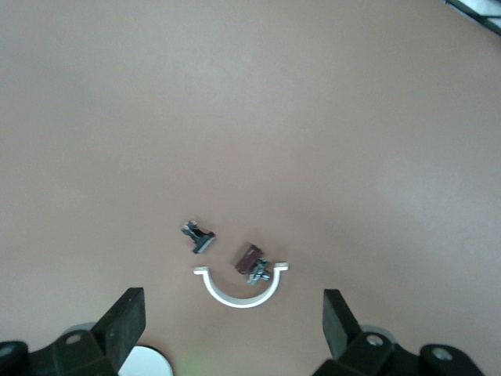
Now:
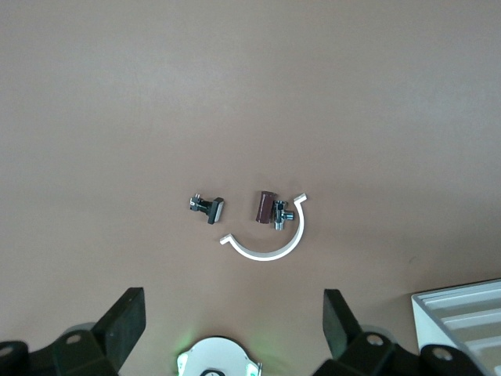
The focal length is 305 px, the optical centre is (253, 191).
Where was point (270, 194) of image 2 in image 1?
[258, 251]
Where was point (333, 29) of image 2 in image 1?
[375, 139]
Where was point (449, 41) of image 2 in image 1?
[464, 195]
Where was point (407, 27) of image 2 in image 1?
[436, 167]
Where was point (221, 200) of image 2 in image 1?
[213, 236]
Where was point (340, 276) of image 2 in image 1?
[285, 345]
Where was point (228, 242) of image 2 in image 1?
[202, 275]
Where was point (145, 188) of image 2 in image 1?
[150, 194]
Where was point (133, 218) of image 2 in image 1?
[127, 215]
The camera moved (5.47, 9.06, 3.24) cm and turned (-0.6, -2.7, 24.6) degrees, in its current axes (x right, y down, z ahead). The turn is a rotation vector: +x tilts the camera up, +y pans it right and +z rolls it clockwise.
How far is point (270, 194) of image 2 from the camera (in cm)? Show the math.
Match in image 1: (258, 251)
Lens distortion: small
Without the rotation = (258, 251) rotated by (0.6, 2.7, -24.6) degrees = (296, 237)
Disparity in y = 237 - 194 = 43 px
Pixels from centre = 237 - 191 = 46 px
Depth = (focal length · move down - pixels from centre · move ahead) / disparity = (305 · 9.06 - 46 · 3.24) / 43 = (2763.3 - 149.04) / 43 = 2614.26 / 43 = 60.8 cm
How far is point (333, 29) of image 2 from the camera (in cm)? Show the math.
Match in image 1: (375, 139)
Lens distortion: small
Without the rotation = (375, 139) rotated by (0.6, 2.7, -24.6) degrees = (358, 85)
Disparity in y = 85 - 29 = 56 px
Pixels from centre = 85 - 191 = -106 px
Depth = (focal length · move down - pixels from centre · move ahead) / disparity = (305 · 9.06 - (-106) · 3.24) / 56 = (2763.3 - (-343.44)) / 56 = 3106.74 / 56 = 55.5 cm
